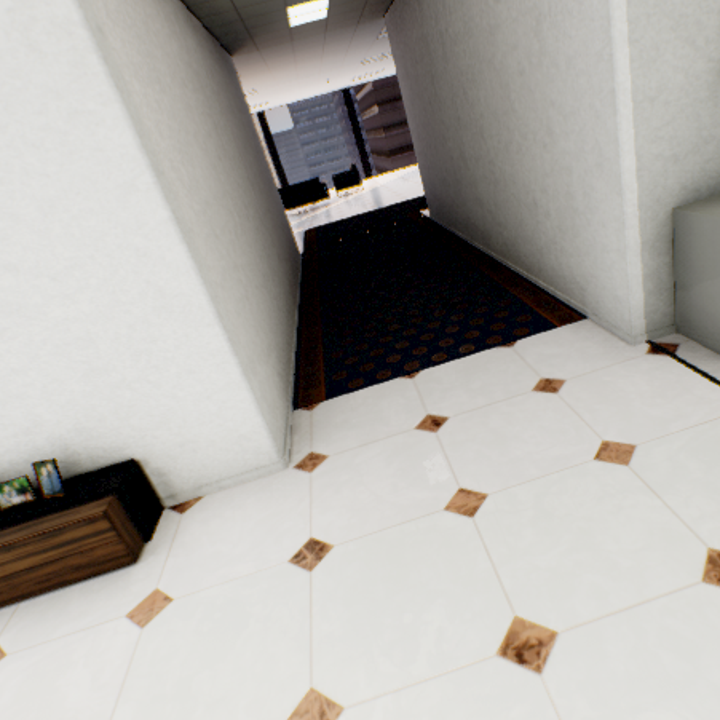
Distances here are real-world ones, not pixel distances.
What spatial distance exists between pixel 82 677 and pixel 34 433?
127cm

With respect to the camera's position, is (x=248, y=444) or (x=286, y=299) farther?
(x=286, y=299)

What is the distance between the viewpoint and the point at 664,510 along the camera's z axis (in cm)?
193

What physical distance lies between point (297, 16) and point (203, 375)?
5.42m

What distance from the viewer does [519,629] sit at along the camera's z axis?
1706 mm

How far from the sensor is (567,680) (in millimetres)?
1507

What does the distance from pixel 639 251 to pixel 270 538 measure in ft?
8.56

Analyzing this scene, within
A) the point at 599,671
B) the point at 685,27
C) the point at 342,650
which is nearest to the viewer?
the point at 599,671

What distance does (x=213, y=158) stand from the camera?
387 centimetres

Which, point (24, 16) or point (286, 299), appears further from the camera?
point (286, 299)

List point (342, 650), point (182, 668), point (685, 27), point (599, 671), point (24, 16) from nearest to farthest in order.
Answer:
point (599, 671)
point (342, 650)
point (182, 668)
point (24, 16)
point (685, 27)

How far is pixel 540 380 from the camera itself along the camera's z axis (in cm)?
308

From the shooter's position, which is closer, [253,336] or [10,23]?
[10,23]

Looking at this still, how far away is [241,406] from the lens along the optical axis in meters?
2.91

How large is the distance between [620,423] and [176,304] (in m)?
2.32

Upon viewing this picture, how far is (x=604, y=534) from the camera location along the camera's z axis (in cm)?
193

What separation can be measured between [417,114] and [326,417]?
560cm

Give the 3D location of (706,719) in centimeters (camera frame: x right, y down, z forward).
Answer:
(95, 98, 129)

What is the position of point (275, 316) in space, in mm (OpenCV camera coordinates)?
(-678, -354, 4357)

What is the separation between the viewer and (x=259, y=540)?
8.44 ft

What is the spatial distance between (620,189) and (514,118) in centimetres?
152

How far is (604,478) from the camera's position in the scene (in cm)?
219

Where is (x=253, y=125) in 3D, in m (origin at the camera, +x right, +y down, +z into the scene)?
(-1.49, -3.37, 7.59)
